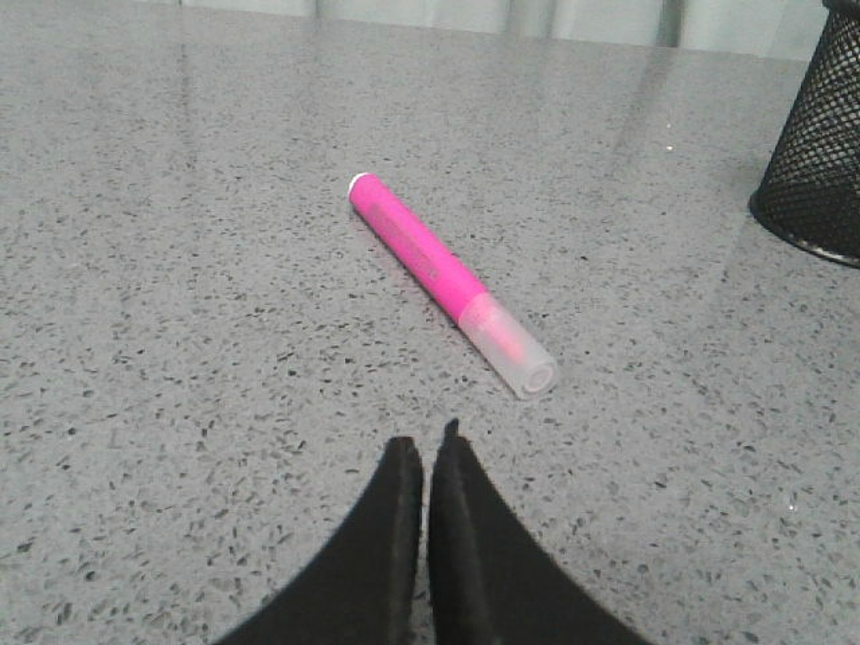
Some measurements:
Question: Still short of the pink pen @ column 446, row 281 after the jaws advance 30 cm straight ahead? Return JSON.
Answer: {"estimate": false}

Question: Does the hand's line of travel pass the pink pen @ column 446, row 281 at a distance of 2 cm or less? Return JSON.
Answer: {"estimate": true}

